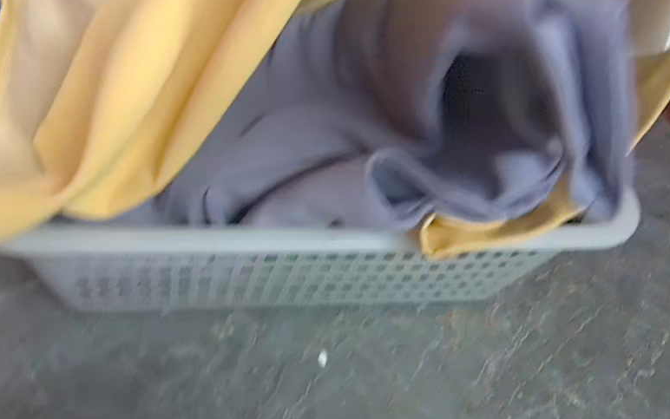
**How far is the spot at pixel column 373, row 268 from the spot at pixel column 370, row 369 (mm)?**
69

**the spot at pixel column 335, row 410 vs the spot at pixel column 179, row 193, which is further away**
spot at pixel column 335, row 410

**Range to the spot at pixel column 562, row 36 (mm)?**
222

**What's the straight distance from the spot at pixel column 415, row 240 over to the spot at pixel column 335, row 410 (mm)?**
109

**Of the two, the spot at pixel column 561, row 53 and the spot at pixel column 370, row 369, which one is farther back?**
spot at pixel column 370, row 369

**Measure the spot at pixel column 179, row 193 to the spot at pixel column 561, row 53, straight line. I need it in mm.**
168

**What's the distance from my viewpoint to the spot at pixel column 415, row 240 (mm)?**
286

**What's the distance from my viewpoint to the spot at pixel column 373, row 268 (mm)?**
321

